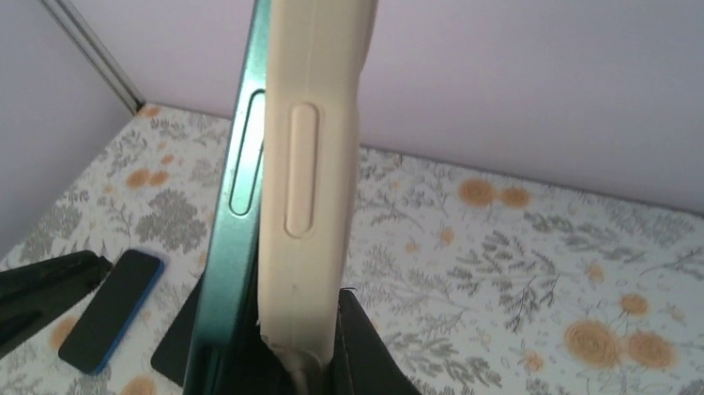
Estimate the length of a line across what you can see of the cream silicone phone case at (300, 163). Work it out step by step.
Actual size: about 1.2 cm
Edges: (265, 159), (357, 170)
Size in pixels = sqrt((357 - 265)^2 + (170 - 159)^2) = 93 px
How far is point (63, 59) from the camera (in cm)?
67.2
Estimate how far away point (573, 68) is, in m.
0.335
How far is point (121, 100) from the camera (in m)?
0.780
